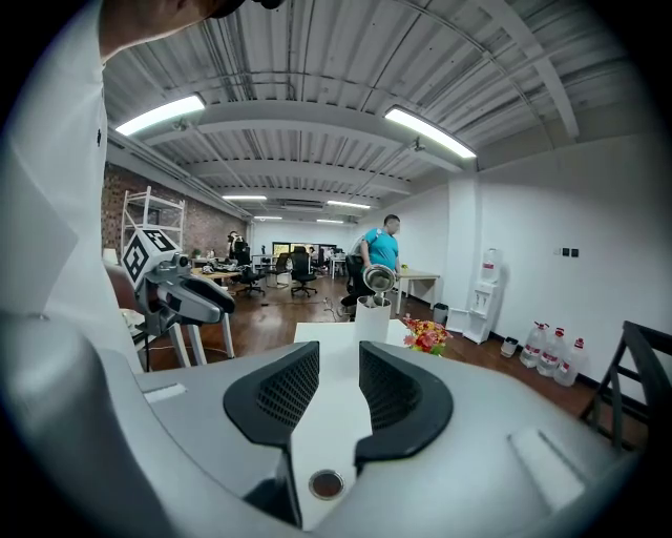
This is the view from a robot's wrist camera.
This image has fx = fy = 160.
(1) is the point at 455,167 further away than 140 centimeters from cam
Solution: Yes.
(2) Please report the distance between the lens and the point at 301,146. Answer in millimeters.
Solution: 2533 millimeters.
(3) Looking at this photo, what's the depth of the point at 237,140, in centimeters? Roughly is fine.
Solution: 213 centimeters.
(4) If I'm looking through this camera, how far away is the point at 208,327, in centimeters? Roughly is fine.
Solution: 186 centimeters.
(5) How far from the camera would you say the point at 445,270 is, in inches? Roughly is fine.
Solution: 111 inches.
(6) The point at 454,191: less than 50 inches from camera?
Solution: No.
